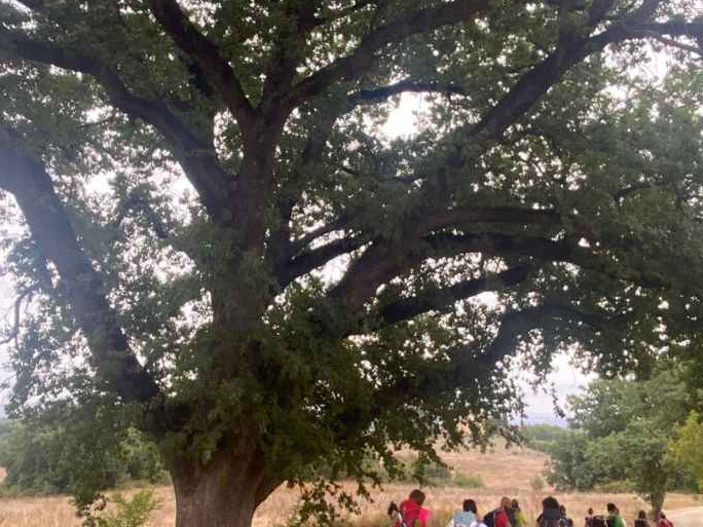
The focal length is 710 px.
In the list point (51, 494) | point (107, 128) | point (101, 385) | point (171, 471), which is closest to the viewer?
point (101, 385)

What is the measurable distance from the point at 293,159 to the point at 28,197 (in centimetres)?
471

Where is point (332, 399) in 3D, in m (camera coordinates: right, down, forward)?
(-0.33, 2.37, 12.49)

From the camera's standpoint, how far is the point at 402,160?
13676 millimetres

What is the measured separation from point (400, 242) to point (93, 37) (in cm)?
578

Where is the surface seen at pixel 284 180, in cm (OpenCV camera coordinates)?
(-126, -157, 1340)

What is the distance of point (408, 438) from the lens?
14.0m

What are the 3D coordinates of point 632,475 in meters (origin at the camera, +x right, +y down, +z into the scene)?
(14.18, 10.67, 35.80)

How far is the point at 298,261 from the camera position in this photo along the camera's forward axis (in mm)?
13761

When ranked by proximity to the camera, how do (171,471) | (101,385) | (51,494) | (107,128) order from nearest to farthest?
(101,385) < (171,471) < (107,128) < (51,494)

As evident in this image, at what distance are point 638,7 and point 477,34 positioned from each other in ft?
8.88

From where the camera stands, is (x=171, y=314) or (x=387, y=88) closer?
(x=171, y=314)

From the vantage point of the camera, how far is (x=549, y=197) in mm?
12752

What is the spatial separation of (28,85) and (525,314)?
10430mm

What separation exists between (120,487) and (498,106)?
37.5 m

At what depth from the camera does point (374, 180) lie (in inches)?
483

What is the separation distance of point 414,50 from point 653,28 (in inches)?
157

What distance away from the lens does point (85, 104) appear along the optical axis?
14695 millimetres

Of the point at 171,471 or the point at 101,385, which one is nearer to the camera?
the point at 101,385

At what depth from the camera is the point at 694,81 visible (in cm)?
1360

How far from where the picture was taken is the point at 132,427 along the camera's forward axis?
12.1m

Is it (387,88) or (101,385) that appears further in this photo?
(387,88)

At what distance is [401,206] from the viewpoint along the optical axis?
11534 millimetres
